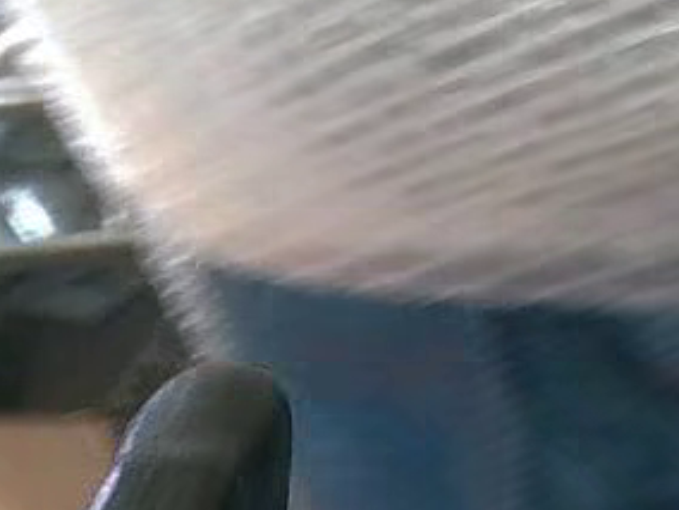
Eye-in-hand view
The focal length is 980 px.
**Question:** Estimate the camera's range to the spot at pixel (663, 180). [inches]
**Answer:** approximately 5.9 in

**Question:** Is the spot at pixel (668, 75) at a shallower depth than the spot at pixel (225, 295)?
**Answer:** yes

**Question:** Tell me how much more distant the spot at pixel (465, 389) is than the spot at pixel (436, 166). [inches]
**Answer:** approximately 1.9 in

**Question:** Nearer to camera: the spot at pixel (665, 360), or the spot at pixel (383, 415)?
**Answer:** the spot at pixel (665, 360)

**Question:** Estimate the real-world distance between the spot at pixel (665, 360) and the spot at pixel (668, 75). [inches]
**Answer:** approximately 2.6 in

